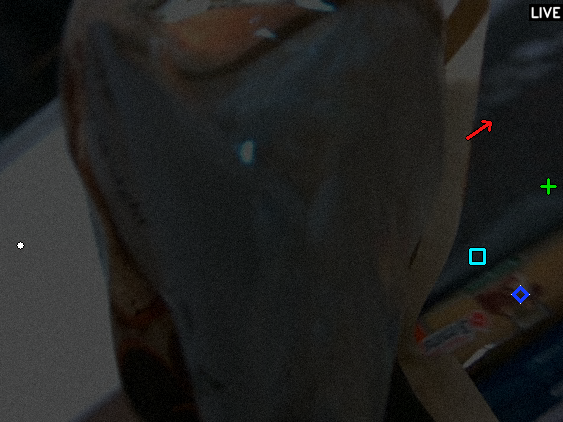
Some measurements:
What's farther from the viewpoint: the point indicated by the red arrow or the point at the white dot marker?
the point at the white dot marker
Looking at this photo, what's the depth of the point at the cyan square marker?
44.4 cm
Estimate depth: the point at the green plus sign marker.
43.5 cm
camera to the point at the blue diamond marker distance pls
38.8 cm
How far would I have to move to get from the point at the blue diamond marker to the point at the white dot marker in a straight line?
55.2 cm
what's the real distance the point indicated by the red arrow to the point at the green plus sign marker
13.5 cm
